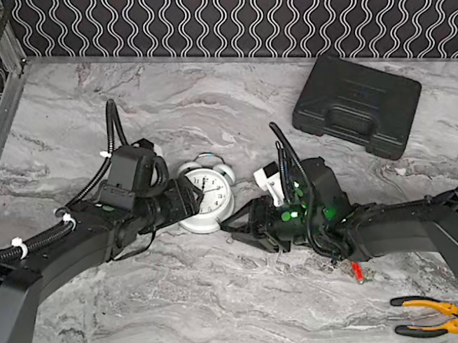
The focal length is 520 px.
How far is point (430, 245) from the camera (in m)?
0.566
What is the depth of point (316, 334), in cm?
84.8
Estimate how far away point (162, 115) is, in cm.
112.8
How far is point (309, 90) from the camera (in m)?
1.104
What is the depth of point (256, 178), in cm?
91.7
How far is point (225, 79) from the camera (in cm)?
120.1
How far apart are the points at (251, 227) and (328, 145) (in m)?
0.313
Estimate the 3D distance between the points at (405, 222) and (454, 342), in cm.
35.9
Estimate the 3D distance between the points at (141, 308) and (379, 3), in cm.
78.9
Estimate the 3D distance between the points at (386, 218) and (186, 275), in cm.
39.9
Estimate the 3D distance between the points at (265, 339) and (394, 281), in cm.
24.5
